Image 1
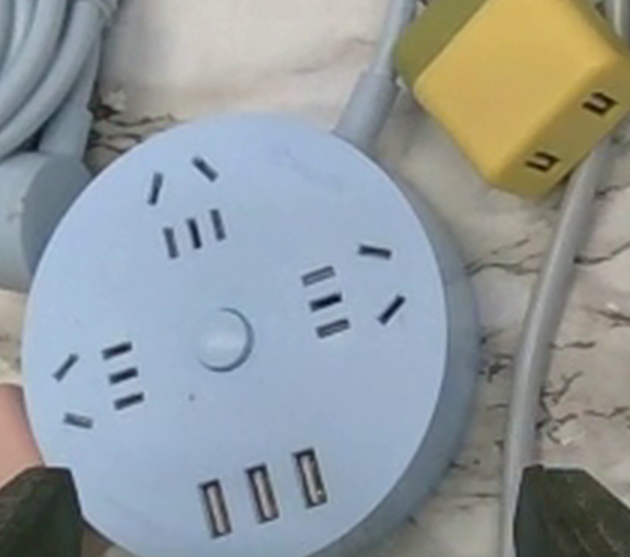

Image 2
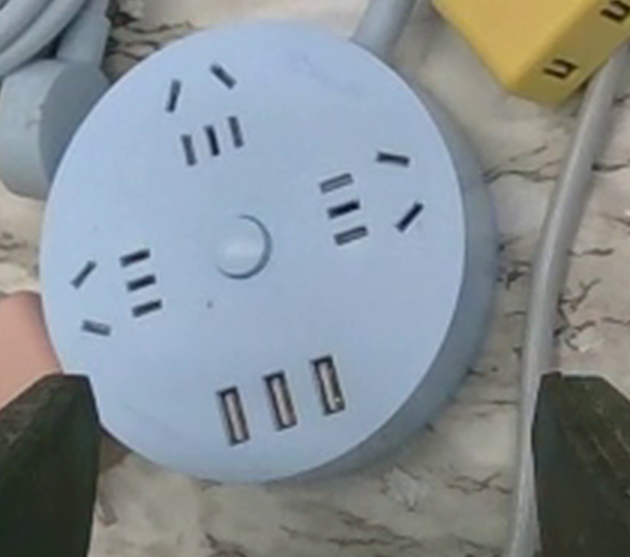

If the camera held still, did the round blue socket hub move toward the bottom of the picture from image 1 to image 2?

no

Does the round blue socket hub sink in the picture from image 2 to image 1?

yes

